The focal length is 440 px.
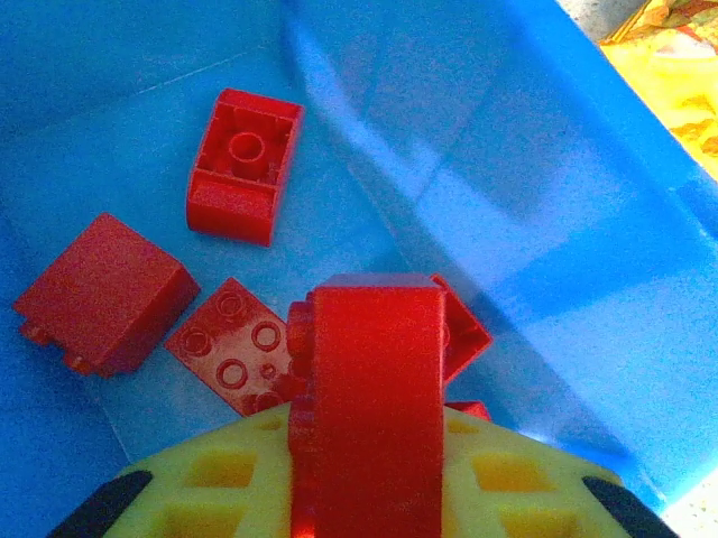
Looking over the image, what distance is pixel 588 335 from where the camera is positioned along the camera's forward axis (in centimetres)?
11.1

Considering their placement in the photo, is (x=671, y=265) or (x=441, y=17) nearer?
(x=671, y=265)

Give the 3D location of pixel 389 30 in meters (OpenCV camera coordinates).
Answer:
(0.009, -0.068, 0.124)

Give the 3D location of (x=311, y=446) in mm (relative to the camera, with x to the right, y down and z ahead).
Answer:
(-7, 27, 67)

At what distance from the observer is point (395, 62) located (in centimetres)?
12.8

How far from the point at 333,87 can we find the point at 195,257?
0.09 m

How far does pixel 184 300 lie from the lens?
0.502 feet

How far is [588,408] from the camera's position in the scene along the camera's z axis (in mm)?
123

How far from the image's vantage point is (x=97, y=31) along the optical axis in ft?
0.51

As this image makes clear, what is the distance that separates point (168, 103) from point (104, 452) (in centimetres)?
13.8

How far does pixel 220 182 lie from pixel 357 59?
64mm

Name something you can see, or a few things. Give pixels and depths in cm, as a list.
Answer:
- red brick (376,392): 6.3 cm

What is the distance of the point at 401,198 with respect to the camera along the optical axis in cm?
16.3

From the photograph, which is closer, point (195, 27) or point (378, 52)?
point (378, 52)

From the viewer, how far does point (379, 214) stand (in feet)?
0.60

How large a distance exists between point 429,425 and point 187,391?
0.12 m

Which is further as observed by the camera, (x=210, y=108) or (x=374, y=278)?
(x=210, y=108)

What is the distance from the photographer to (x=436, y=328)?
6.4 cm
